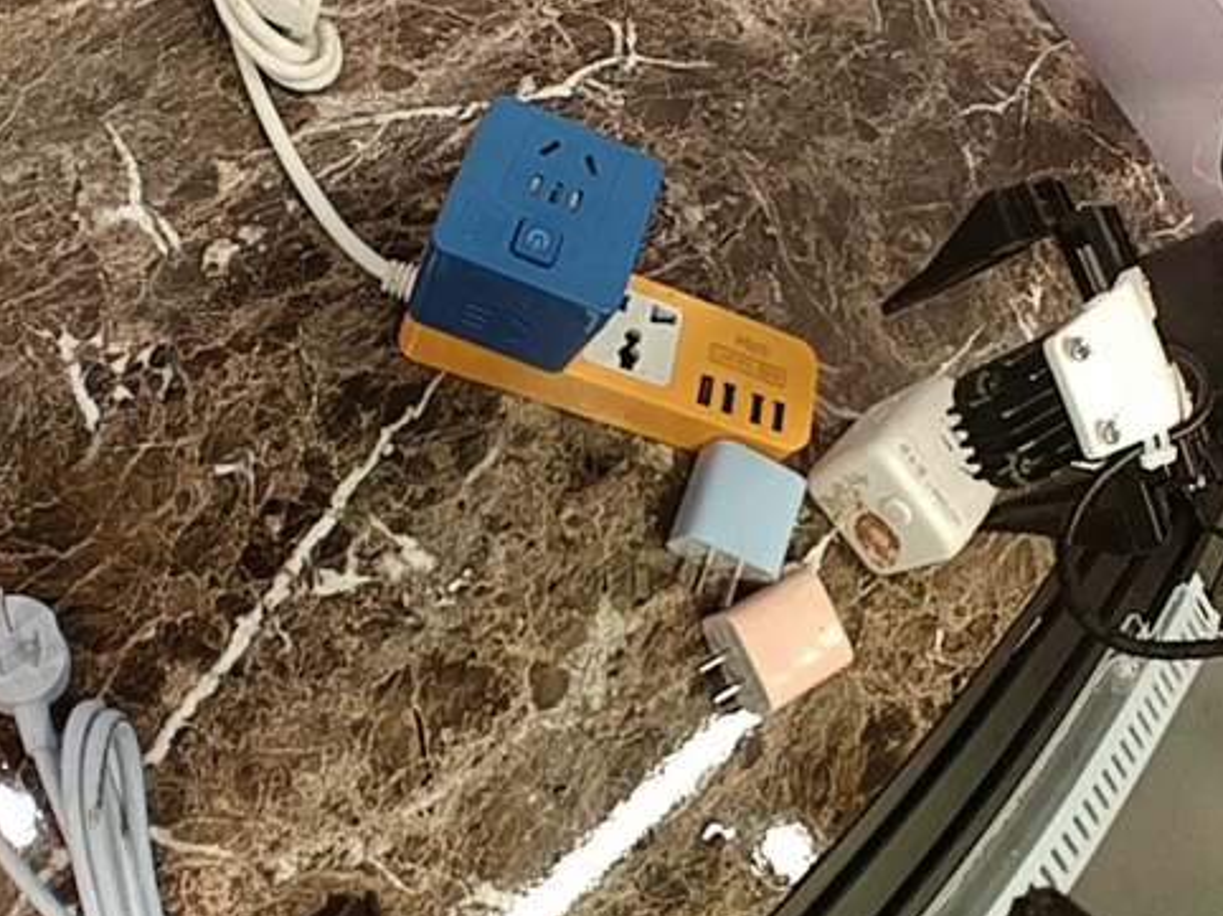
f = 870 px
Input: If you're looking at the pink adapter in the image and want to look at the blue cube plug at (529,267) next, which way do you shift your gaze, left or right?
Output: left
Input: Loading items starting from the right side of the image, is the pink adapter loaded before or after the blue cube plug?
Output: before
Input: Scanning the photo from top to bottom, which of the orange power strip or the pink adapter would you reach first?
Output: the orange power strip
